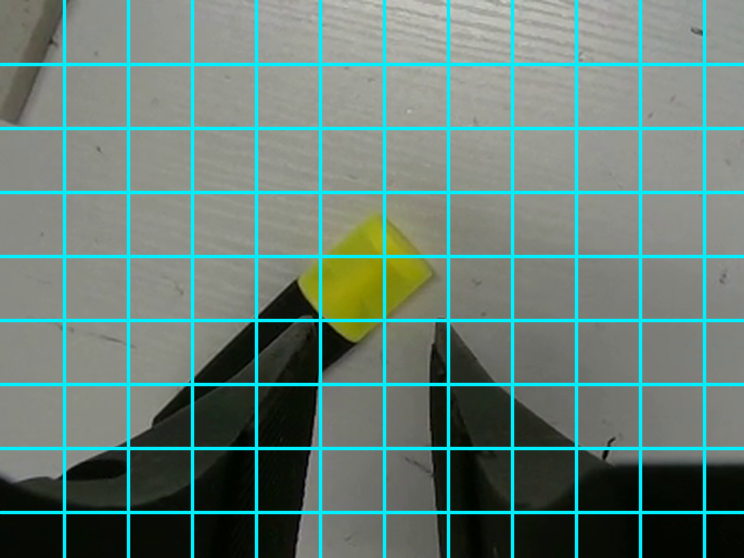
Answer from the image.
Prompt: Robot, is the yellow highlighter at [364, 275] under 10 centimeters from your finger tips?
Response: Yep.

